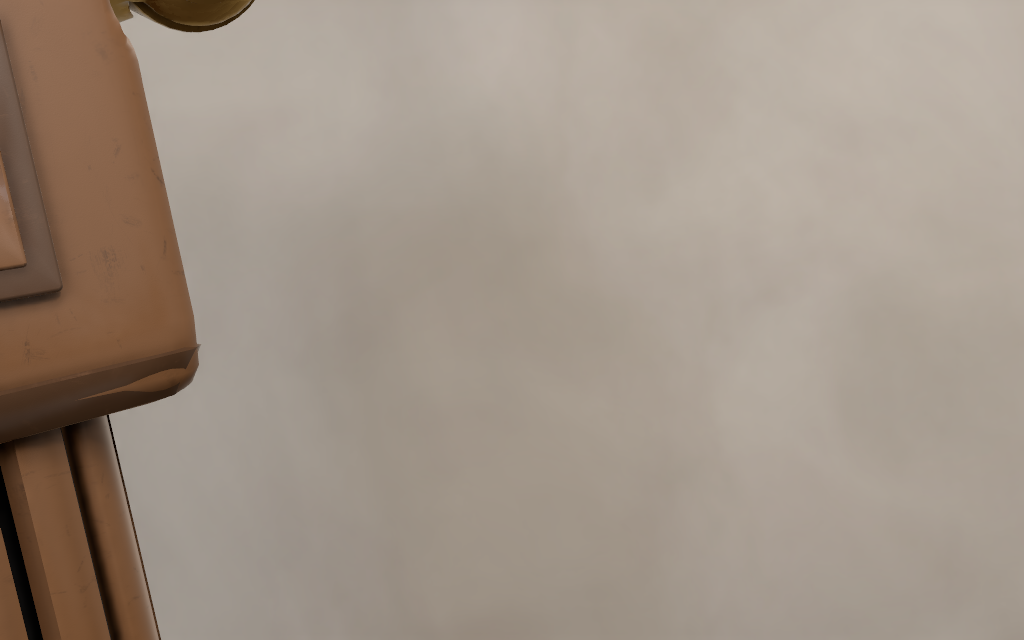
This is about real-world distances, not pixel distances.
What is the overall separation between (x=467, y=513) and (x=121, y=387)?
895 millimetres

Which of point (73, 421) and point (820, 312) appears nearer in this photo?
point (73, 421)

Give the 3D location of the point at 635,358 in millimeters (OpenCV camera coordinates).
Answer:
(166, 52, 1311)

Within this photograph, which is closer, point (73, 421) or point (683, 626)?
point (73, 421)

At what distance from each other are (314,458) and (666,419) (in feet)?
1.595

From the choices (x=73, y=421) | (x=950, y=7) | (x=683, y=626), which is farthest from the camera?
(x=683, y=626)

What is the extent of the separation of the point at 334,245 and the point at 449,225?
15.8 cm

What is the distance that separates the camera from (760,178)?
128.0cm

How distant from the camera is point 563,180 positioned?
1.292 m

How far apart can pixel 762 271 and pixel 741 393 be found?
6.53 inches

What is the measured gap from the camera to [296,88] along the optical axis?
1296 millimetres

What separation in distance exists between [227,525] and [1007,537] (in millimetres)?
1067

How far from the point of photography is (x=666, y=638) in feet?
4.422

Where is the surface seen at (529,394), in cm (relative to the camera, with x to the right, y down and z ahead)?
(2.4, 10.1, 132.2)

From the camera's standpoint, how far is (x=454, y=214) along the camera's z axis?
1.303 m

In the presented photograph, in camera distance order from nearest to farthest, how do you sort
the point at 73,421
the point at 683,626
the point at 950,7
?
the point at 73,421 → the point at 950,7 → the point at 683,626

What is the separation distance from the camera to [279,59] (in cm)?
129.3

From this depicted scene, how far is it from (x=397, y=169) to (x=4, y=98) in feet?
2.814

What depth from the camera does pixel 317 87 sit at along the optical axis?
1.294 metres

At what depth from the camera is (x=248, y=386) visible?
133.9cm

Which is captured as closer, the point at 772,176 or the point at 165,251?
the point at 165,251

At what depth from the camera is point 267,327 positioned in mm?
1329

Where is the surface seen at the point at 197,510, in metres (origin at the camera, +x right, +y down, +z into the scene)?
(-0.439, 0.266, 1.360)
